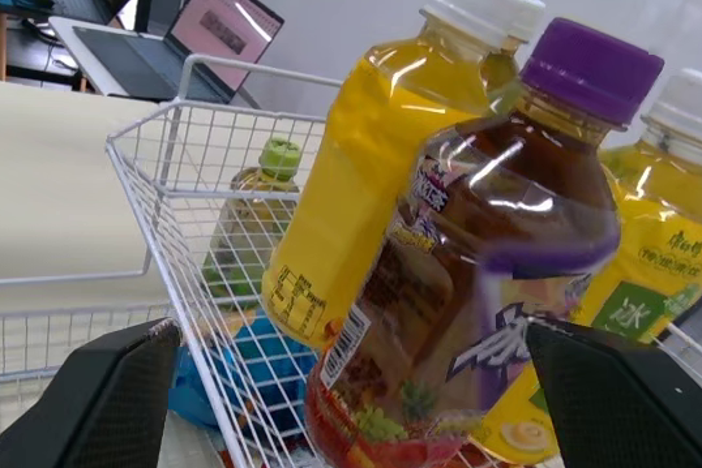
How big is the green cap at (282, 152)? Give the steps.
Physical span ~ 2.8 cm
Edges: (274, 175), (287, 140)
Apparent span = sqrt((287 - 274)**2 + (175 - 140)**2) = 37 px
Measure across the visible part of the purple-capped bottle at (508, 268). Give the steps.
Physical span ~ 5.4 cm
Edges: (395, 212), (575, 302)
Apparent span = sqrt((575 - 395)**2 + (302 - 212)**2) = 201 px
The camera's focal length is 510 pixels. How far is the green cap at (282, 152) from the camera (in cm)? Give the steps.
Depth = focal length * physical span / apparent span = 510 * 2.8 / 37 = 38.6 cm
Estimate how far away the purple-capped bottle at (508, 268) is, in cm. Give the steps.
Depth = focal length * physical span / apparent span = 510 * 5.4 / 201 = 13.7 cm
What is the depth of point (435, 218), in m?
0.134
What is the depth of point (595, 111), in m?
0.121
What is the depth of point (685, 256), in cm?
15.6
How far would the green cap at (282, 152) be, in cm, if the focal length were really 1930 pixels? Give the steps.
Depth = focal length * physical span / apparent span = 1930 * 2.8 / 37 = 146.1 cm
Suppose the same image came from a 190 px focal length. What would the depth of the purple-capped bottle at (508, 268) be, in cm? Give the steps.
Depth = focal length * physical span / apparent span = 190 * 5.4 / 201 = 5.1 cm
